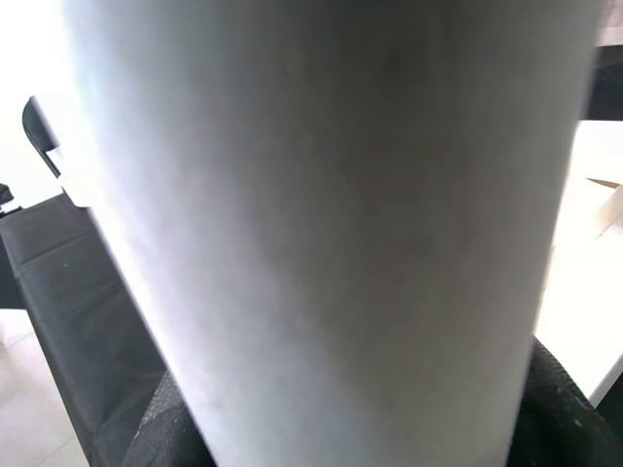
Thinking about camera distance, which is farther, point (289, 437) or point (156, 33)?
point (289, 437)

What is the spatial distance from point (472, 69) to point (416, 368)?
1.61 inches

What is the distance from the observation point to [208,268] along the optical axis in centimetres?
5.2

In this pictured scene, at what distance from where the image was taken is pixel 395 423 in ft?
0.203

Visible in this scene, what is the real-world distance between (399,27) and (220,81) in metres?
0.020

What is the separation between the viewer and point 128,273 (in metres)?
0.061

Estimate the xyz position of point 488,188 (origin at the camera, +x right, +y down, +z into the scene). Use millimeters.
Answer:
(22, -5, 49)

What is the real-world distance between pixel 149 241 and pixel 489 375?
55 millimetres

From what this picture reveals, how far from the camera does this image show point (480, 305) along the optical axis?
0.056m

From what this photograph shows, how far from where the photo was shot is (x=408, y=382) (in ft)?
0.193

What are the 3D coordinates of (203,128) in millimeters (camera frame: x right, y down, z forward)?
(-12, -11, 44)

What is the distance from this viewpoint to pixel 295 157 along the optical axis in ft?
0.147

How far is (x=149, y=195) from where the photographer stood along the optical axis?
1.95 inches

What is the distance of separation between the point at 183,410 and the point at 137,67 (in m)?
0.055

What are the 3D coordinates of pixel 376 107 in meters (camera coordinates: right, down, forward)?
(0.007, -0.013, 0.043)

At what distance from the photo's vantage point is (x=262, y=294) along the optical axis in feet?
0.173

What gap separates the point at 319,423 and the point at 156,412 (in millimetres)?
28

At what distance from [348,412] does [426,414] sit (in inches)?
0.49

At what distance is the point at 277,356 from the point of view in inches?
2.24
